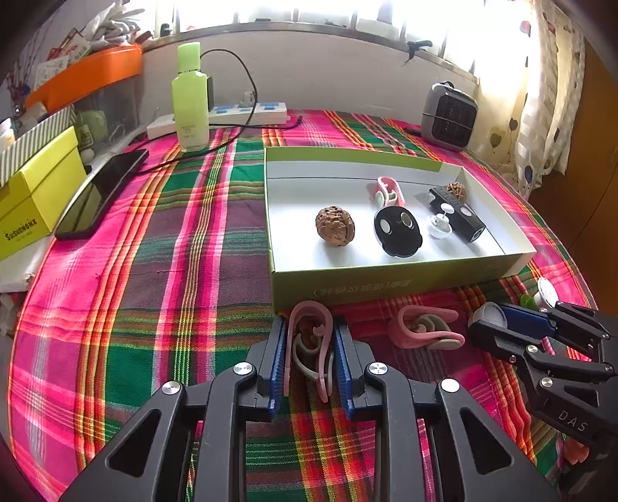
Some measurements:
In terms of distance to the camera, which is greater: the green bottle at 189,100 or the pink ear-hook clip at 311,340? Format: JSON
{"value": "green bottle"}

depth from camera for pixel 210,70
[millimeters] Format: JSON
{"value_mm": 379}

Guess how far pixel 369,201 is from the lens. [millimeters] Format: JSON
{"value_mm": 214}

